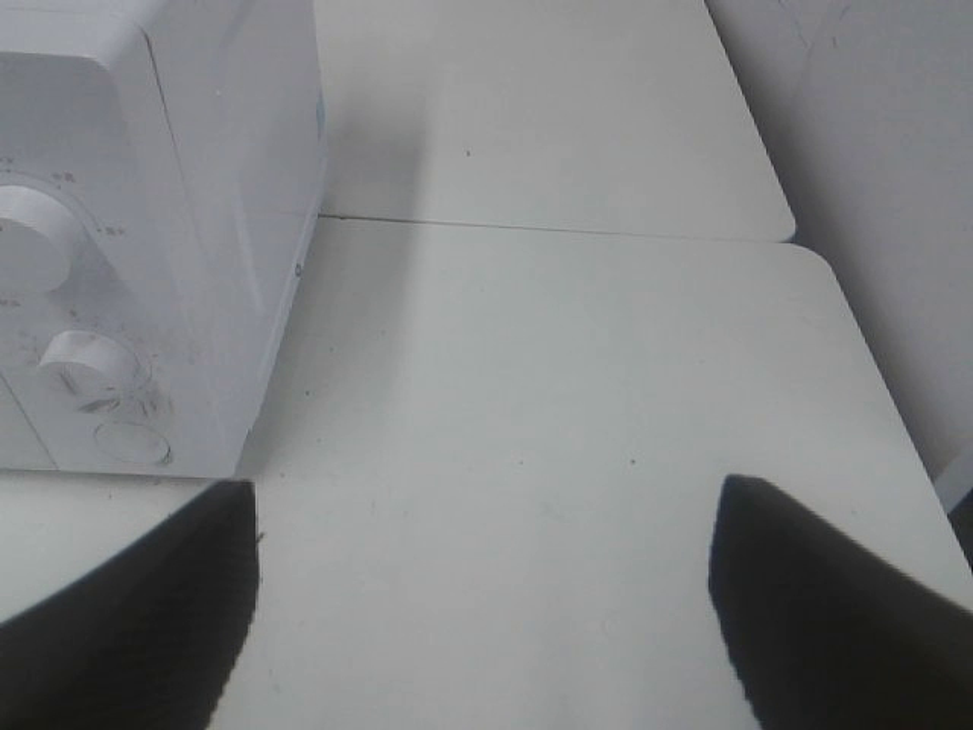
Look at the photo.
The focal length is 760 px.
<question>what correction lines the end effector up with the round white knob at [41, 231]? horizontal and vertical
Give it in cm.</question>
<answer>15.3 centimetres left, 1.0 centimetres up</answer>
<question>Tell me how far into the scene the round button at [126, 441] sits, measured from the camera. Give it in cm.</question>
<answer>38.6 centimetres</answer>
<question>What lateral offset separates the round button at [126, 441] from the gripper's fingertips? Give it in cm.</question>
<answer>17.6 centimetres left</answer>
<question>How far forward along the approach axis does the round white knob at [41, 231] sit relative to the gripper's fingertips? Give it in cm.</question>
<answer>16.7 centimetres</answer>
